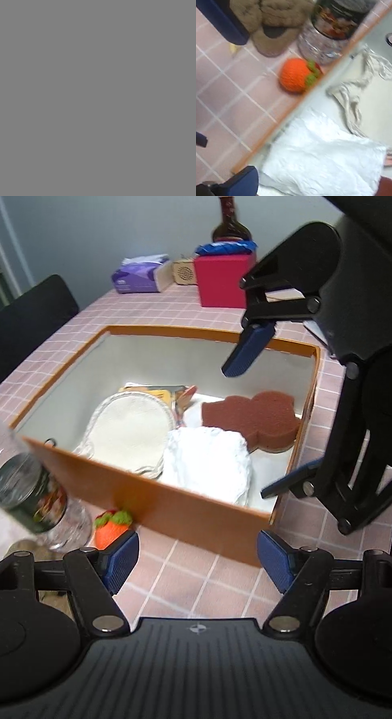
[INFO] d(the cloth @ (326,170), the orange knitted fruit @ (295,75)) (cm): 11.2
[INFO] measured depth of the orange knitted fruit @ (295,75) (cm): 29.4
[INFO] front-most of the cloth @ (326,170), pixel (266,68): cloth @ (326,170)
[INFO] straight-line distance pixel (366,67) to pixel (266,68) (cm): 13.2
